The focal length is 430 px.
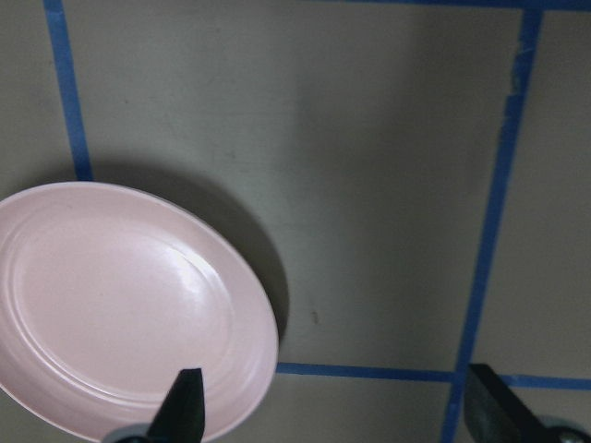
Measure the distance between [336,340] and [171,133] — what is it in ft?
0.561

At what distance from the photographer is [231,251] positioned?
0.816 feet

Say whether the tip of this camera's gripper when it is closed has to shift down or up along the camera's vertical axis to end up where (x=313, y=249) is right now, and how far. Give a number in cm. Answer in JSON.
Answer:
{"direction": "up", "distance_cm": 4.1}

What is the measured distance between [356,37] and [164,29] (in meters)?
0.098

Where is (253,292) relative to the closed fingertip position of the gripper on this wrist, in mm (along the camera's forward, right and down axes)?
(105, -40, -15)

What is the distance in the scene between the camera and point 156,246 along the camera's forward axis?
266 millimetres

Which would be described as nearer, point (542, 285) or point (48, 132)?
point (48, 132)

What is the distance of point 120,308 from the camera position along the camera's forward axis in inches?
11.28

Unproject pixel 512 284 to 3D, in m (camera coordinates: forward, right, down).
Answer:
(0.269, 0.135, 0.039)

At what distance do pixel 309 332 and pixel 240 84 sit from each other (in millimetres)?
166

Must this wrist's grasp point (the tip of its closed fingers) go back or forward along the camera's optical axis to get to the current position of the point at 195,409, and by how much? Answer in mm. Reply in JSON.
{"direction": "back", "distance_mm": 26}

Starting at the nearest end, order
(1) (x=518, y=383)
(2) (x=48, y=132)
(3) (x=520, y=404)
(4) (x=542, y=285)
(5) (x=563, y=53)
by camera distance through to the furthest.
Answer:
(3) (x=520, y=404)
(5) (x=563, y=53)
(2) (x=48, y=132)
(4) (x=542, y=285)
(1) (x=518, y=383)

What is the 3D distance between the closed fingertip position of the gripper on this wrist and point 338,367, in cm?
15.0

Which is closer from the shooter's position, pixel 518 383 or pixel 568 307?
pixel 568 307

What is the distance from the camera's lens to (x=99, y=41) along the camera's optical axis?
0.729 ft

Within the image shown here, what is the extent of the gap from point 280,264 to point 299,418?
5.24 inches

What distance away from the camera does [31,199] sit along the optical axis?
0.791 ft

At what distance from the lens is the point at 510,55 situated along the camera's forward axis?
0.217m

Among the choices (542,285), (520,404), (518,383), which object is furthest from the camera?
(518,383)

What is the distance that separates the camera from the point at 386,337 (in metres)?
0.290

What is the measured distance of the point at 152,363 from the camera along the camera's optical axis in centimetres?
30.4

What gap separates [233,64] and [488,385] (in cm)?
18.7

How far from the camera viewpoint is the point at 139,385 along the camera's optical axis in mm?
312

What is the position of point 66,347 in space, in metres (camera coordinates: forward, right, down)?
(0.301, -0.162, 0.087)

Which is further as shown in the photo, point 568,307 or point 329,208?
point 568,307

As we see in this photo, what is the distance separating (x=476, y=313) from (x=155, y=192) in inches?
8.52

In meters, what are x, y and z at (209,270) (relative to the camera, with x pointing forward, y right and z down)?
(0.268, -0.056, 0.030)
